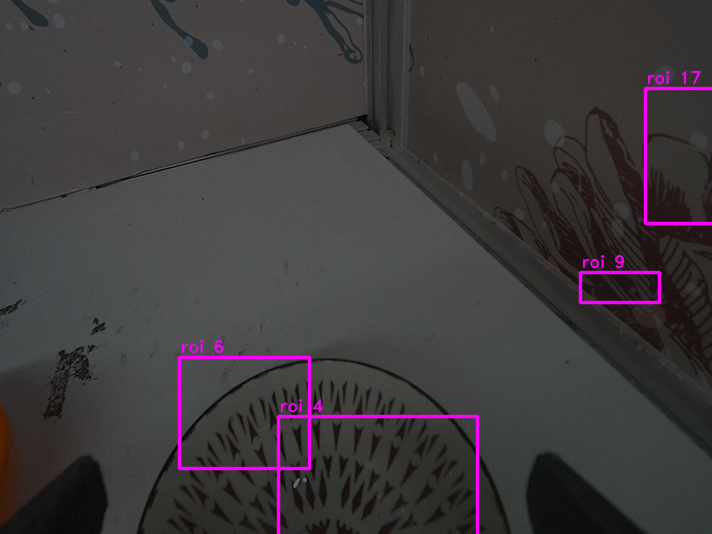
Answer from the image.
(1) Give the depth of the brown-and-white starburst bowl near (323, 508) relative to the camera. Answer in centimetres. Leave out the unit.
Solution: 18
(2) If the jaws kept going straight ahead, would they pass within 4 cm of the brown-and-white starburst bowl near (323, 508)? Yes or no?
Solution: No.
